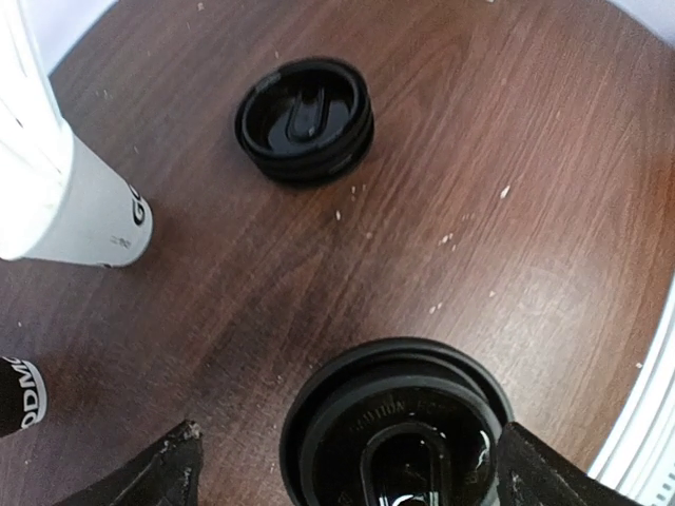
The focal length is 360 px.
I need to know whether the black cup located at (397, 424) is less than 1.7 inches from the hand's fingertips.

yep

